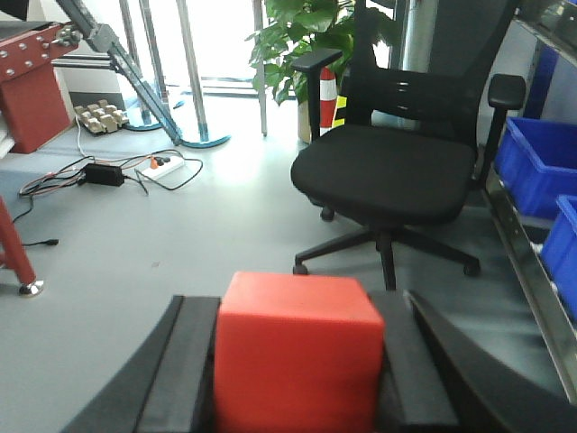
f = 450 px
[INFO] the magnetic block seen at <297, 346> depth value: 0.08 m.
[INFO] the surface at <465, 170> depth value: 1.24 m.
[INFO] the surface at <332, 254> depth value: 1.63 m.
[INFO] the surface at <569, 328> depth value: 0.91 m.
[INFO] the surface at <472, 243> depth value: 1.67 m.
[INFO] the surface at <41, 279> depth value: 1.58 m.
[INFO] the surface at <421, 14> camera depth: 1.39 m.
